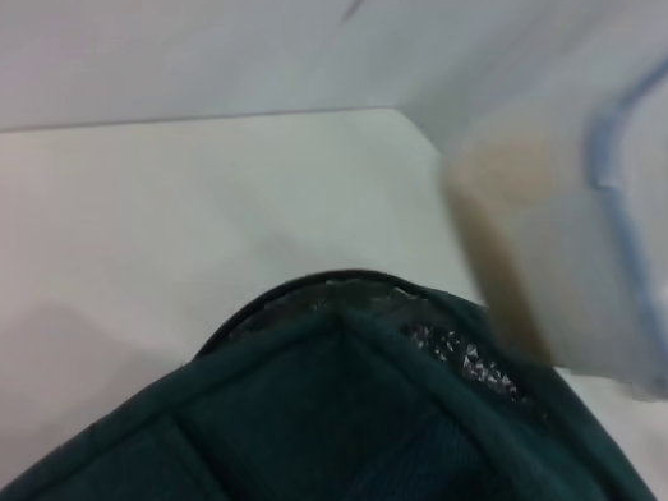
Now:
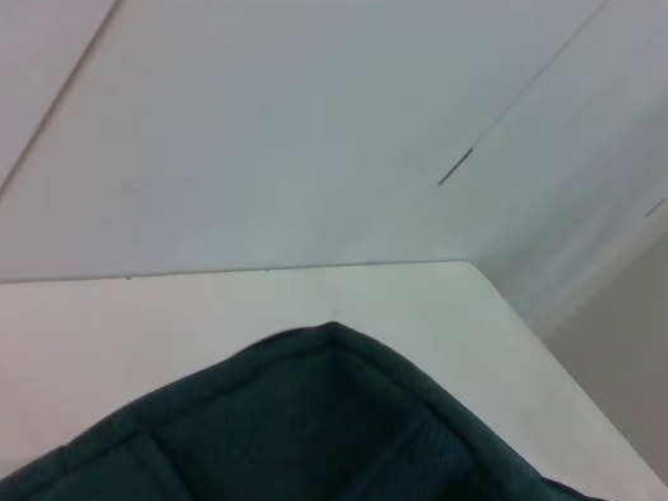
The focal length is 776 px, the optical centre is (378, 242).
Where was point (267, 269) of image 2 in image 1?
[153, 120]
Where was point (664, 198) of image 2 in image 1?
[606, 32]
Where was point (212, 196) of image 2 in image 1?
[56, 32]
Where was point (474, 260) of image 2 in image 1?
[400, 106]
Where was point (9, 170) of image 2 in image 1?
out of view
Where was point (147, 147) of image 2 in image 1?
out of view
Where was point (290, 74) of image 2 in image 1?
out of view
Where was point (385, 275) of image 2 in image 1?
[296, 124]
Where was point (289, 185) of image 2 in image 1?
[153, 19]
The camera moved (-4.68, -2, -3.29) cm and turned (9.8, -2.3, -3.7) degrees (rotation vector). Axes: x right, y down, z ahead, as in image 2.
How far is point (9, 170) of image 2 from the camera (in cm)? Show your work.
In image 1: out of view, so can't triangulate
Estimated depth ≈ 34.5 cm
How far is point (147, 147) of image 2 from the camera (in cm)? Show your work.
In image 1: out of view, so can't triangulate
Estimated depth ≈ 38.8 cm
